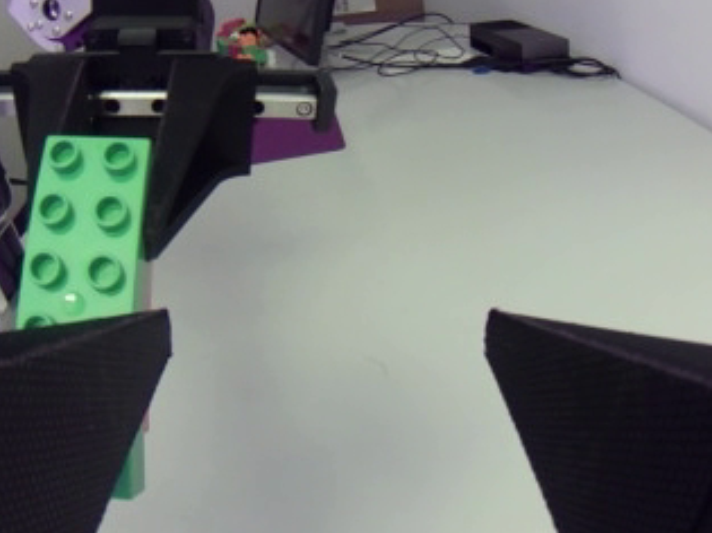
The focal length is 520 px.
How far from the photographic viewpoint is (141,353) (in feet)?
0.331

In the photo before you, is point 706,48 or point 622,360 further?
point 706,48

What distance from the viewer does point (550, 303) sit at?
1.306 feet

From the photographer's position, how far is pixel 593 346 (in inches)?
2.97

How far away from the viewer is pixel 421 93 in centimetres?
85.0

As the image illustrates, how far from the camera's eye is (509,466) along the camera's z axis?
289 millimetres

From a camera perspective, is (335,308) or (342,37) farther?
(342,37)

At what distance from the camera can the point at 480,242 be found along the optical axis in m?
0.479

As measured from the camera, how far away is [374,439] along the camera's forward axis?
1.050 ft

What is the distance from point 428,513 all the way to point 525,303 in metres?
0.197

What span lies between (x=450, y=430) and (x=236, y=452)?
0.139 metres

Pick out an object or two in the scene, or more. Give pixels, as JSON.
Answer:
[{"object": "green brick", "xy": [80, 240]}]

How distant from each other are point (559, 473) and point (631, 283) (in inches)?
14.77

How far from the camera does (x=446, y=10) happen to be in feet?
5.735

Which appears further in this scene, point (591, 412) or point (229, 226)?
point (229, 226)

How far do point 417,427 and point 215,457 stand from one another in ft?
0.433

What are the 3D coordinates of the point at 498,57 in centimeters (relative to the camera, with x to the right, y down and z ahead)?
(29.3, -41.5, 95.2)

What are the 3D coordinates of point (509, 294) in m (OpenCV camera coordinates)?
(0.127, 0.026, 0.415)
